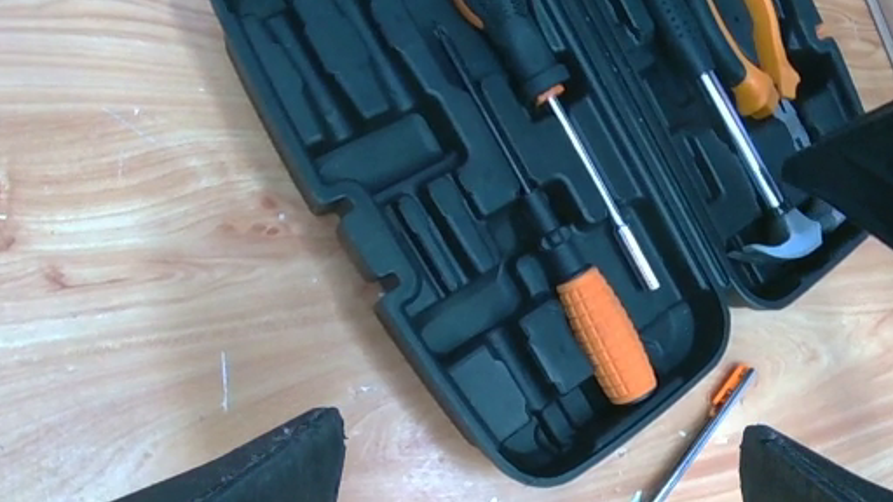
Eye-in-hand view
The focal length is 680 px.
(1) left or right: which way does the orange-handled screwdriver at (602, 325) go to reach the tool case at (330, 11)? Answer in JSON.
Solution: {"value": "left"}
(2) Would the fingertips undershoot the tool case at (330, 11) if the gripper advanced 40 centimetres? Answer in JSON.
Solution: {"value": false}
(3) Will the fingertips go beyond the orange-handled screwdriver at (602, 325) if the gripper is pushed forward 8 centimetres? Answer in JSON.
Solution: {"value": false}
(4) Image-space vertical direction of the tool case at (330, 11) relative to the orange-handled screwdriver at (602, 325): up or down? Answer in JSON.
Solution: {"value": "up"}
